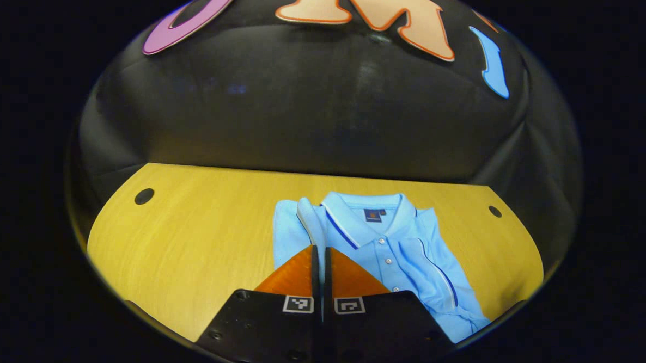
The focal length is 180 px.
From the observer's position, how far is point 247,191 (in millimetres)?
265

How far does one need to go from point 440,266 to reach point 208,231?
315 millimetres

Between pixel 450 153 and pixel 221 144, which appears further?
pixel 450 153

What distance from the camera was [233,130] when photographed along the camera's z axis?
0.854 feet

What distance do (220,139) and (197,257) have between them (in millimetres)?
227

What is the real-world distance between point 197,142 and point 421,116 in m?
0.420

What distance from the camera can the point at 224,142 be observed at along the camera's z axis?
274 mm

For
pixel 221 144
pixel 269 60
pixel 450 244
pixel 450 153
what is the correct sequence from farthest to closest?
pixel 450 153, pixel 221 144, pixel 450 244, pixel 269 60

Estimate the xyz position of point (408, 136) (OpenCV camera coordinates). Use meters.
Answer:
(0.157, -0.094, 0.282)

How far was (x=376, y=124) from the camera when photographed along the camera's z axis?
273mm

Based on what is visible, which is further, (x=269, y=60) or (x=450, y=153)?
(x=450, y=153)

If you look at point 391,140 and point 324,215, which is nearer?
point 324,215

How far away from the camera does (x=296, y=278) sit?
0.090 meters

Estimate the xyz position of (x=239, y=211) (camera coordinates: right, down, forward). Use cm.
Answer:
(-12.1, 5.0, 22.9)

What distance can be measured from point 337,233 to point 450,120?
320 mm

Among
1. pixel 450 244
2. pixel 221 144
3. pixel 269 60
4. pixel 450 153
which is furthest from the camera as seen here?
pixel 450 153

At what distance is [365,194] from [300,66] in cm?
26.4

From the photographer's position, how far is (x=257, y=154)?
11.73 inches

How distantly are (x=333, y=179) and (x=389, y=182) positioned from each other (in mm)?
122

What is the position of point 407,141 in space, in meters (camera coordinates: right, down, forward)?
(0.156, -0.085, 0.289)

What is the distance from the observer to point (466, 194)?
327 mm

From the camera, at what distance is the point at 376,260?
0.190 metres

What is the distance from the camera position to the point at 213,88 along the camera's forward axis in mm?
204
